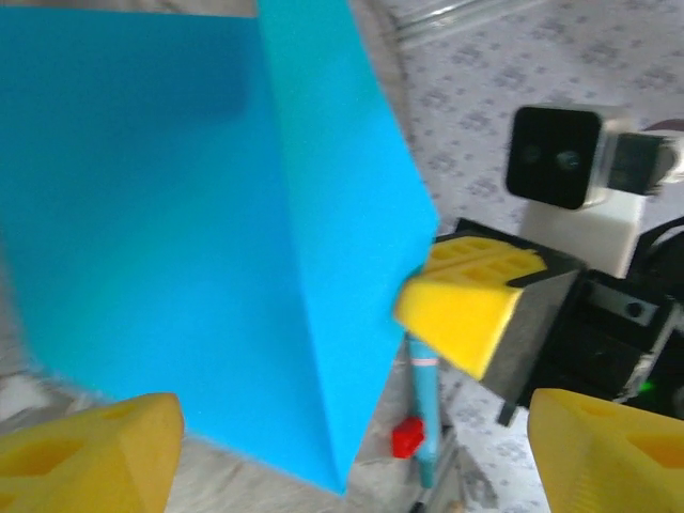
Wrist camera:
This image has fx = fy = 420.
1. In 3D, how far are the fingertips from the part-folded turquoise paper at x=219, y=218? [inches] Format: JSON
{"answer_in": 2.8}
